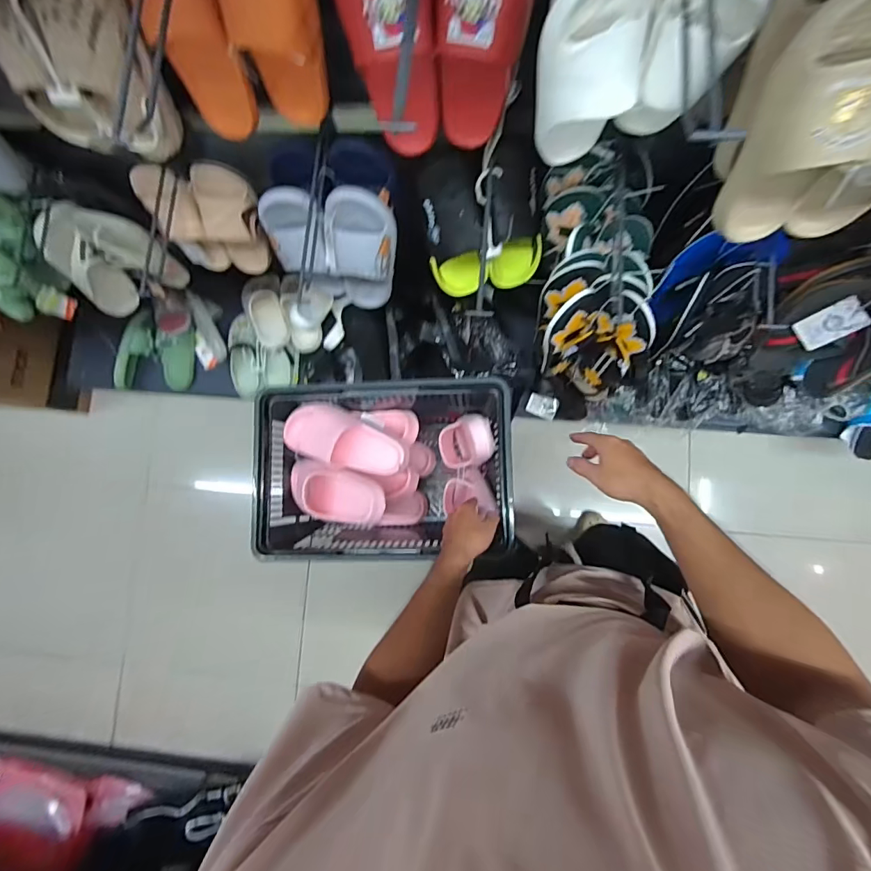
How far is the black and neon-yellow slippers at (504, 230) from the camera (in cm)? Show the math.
Edge pixels: (449, 150), (470, 296)
True size ≈ 28.5 cm
Size in the image = √((470 - 449)² + (296 - 150)²) = 148 px
Focal length ≈ 460 px
Distance = focal length · true size / size in the image = 460 · 28.5 / 148 = 88.6 cm
